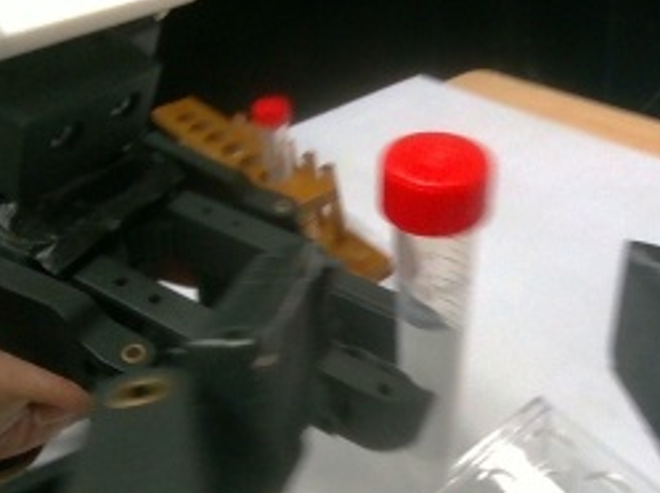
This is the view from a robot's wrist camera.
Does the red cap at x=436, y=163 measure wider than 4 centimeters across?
No
